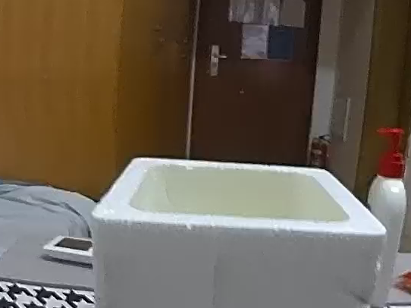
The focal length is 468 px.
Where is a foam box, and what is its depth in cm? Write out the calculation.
Location: (232, 296)
Edge pixels: (94, 289), (373, 307)
Apparent size = sqrt((373 - 94)^2 + (307 - 289)^2) = 280 px
Real size: about 17.3 cm
Depth = focal length * real size / apparent size = 468 * 17.3 / 280 = 28.9 cm
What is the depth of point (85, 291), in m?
0.492
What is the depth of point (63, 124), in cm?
144.0
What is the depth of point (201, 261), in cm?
26.3
